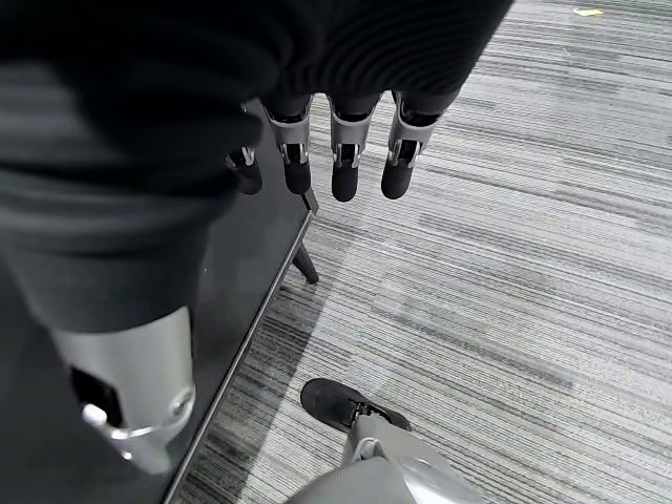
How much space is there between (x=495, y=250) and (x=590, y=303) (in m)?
0.168

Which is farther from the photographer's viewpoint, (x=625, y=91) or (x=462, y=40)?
(x=625, y=91)

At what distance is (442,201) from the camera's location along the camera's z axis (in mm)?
672

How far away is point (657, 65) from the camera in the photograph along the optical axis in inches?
27.44

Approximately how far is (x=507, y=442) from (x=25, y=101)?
2.075ft

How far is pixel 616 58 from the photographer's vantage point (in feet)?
2.362

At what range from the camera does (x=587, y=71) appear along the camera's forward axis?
0.720m

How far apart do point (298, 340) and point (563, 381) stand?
1.423 ft

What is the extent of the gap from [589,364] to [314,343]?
443 millimetres

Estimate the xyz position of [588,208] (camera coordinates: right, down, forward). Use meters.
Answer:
(0.495, -0.109, 0.616)

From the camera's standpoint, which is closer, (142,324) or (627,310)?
(142,324)

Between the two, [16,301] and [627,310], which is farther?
[627,310]

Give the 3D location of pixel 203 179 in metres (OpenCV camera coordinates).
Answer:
(-0.022, -0.017, 0.063)

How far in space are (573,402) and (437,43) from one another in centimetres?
62.8

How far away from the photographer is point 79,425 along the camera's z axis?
0.229 meters

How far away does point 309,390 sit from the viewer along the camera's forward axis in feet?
1.861

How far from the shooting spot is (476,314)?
1.907ft

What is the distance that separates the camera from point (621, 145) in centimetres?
64.9

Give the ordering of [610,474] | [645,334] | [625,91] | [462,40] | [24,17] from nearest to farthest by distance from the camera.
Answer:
[24,17] → [462,40] → [610,474] → [645,334] → [625,91]

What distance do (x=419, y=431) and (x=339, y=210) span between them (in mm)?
437

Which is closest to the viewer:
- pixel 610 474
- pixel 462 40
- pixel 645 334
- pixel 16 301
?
pixel 462 40

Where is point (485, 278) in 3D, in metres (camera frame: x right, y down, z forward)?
(0.298, 0.020, 0.601)

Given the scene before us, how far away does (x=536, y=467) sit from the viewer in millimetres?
489
